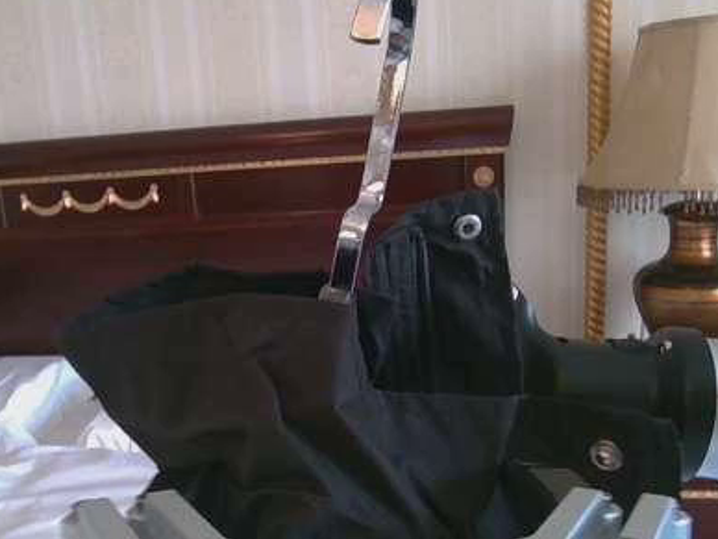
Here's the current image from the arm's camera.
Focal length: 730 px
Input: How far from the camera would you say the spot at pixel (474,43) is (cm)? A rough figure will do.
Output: The depth is 163 centimeters.
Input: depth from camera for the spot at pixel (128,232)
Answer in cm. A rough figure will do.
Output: Close to 172 centimeters.
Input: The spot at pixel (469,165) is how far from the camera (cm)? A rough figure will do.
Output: The spot at pixel (469,165) sits about 162 centimeters away.
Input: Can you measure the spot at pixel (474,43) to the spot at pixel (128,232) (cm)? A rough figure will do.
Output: approx 90 centimeters
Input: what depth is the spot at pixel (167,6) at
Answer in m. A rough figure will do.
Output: Depth: 1.67 meters.
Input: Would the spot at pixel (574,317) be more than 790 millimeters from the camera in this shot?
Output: Yes.
